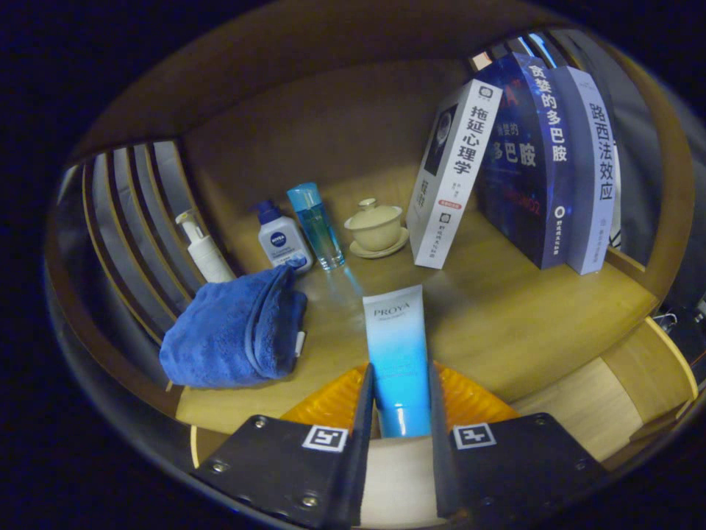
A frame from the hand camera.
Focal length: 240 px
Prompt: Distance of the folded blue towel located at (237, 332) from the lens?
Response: 18.4 centimetres

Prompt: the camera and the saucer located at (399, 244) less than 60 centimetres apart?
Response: yes

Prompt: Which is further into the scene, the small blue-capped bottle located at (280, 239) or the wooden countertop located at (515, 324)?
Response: the small blue-capped bottle

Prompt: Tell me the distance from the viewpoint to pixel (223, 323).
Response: 19.9 centimetres

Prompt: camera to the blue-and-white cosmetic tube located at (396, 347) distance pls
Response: 13.9 centimetres

